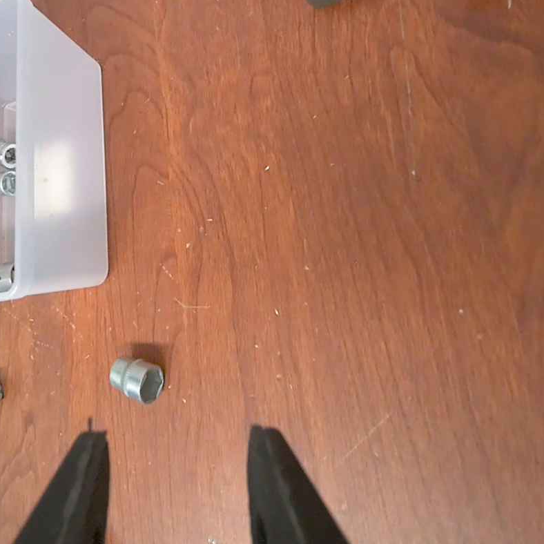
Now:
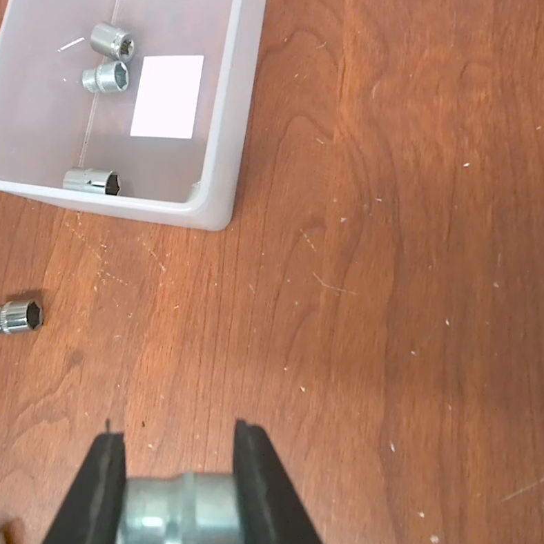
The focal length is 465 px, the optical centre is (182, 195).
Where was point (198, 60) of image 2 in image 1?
[64, 143]
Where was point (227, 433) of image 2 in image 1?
[139, 453]
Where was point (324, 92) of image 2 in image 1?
[156, 140]
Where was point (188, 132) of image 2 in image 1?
[67, 208]
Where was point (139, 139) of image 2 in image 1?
[37, 224]
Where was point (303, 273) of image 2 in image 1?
[167, 301]
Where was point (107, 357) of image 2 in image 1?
[48, 413]
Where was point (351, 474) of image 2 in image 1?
[229, 465]
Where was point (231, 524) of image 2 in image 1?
moved
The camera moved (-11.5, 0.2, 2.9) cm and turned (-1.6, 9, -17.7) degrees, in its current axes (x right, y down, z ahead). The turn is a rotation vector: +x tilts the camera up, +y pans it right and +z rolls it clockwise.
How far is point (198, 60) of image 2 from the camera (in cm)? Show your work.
Match in image 1: (64, 143)
Lens distortion: small, but non-square pixels can throw off triangulation
Depth by eye ≈ 25.4 cm
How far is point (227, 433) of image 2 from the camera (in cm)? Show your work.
Match in image 1: (139, 453)
Lens distortion: small, but non-square pixels can throw off triangulation
Depth by eye ≈ 20.4 cm
